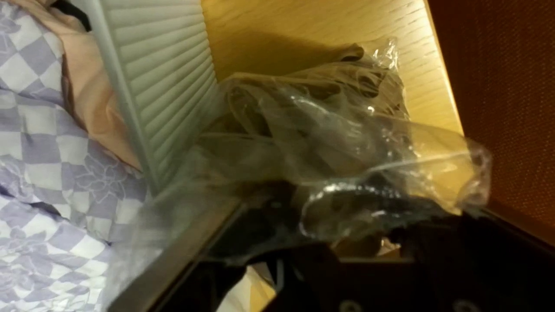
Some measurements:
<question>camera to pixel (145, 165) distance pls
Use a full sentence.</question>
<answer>Measured from the camera, pixel (145, 165) is 13.3 cm away.</answer>
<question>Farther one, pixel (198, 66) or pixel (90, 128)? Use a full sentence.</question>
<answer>Measured from the camera, the farther of pixel (198, 66) and pixel (90, 128) is pixel (198, 66).</answer>
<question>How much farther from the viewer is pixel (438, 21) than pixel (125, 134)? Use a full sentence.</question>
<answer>Subtracting the depth of pixel (125, 134) from that of pixel (438, 21) gives 29.5 cm.</answer>
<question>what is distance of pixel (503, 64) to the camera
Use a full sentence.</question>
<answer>The estimated depth of pixel (503, 64) from the camera is 40.1 cm.</answer>
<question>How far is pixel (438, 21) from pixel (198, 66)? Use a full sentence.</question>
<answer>The distance separating pixel (438, 21) and pixel (198, 66) is roughly 41.3 cm.</answer>
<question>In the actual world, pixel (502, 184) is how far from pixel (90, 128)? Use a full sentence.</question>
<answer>The real-world distance between pixel (502, 184) and pixel (90, 128) is approximately 49.7 cm.</answer>
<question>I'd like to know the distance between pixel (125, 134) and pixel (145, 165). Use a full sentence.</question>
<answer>distance from pixel (125, 134) to pixel (145, 165) is roughly 5.8 cm</answer>
